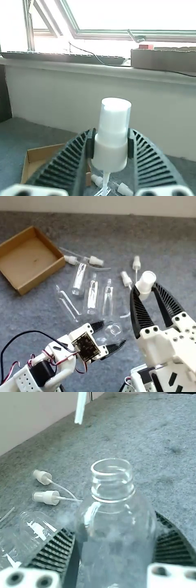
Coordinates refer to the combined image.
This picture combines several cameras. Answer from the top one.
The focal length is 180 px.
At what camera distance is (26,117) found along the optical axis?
2.663ft

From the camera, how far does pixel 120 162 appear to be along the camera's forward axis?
0.394 feet

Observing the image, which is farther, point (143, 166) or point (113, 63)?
point (113, 63)

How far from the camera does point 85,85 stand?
61.9cm

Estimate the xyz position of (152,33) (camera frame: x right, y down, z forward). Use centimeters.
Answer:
(21.7, -25.8, 71.9)

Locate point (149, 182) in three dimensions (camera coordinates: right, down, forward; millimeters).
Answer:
(23, 38, 80)

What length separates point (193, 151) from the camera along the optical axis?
1.688 ft

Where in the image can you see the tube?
[106,180]

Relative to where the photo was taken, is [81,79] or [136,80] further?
[81,79]

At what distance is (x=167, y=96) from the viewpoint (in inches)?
19.64

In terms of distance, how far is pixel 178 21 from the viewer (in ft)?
2.183

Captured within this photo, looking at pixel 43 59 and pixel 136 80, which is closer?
pixel 136 80

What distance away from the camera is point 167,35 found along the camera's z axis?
0.695 m

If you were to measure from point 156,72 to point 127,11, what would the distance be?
40.0 centimetres

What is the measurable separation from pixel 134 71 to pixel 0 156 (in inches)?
18.61

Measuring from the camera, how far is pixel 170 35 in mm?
690

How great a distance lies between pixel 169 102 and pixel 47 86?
43.5cm

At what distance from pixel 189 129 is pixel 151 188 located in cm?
48.8
